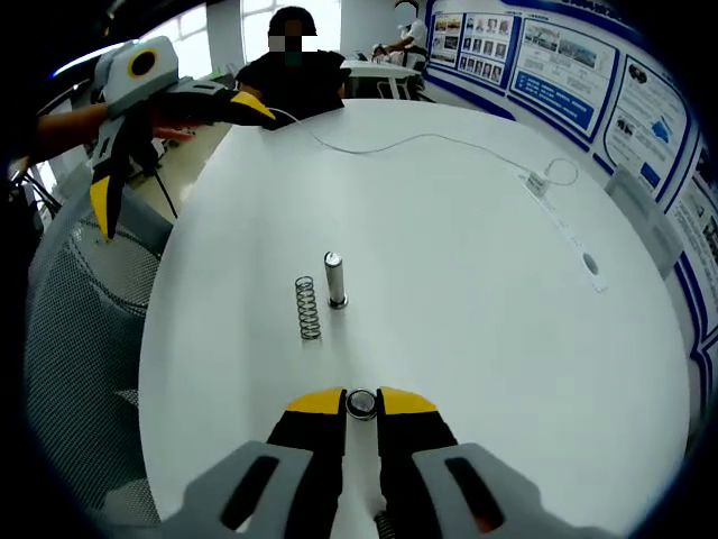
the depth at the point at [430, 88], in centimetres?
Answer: Approximately 305.2 cm
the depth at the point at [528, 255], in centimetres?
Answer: Approximately 23.9 cm
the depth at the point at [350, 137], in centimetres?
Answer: Approximately 38.4 cm
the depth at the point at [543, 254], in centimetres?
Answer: Approximately 24.3 cm
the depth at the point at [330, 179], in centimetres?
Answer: Approximately 29.8 cm
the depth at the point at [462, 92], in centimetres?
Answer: Approximately 237.9 cm
